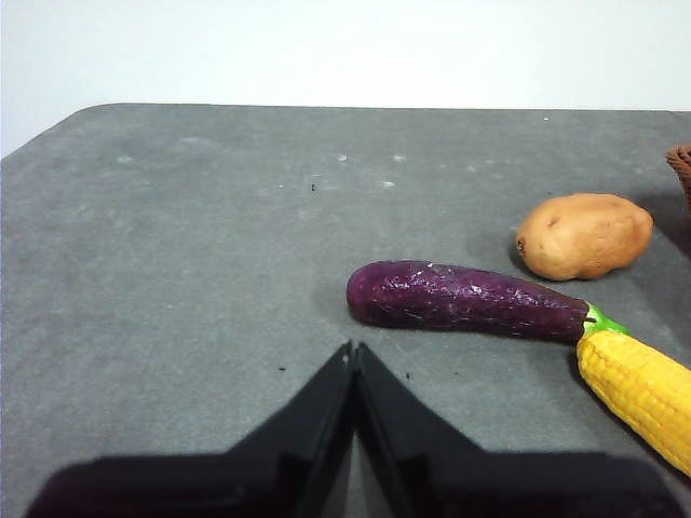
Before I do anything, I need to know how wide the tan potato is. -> Roughly 6.4 cm
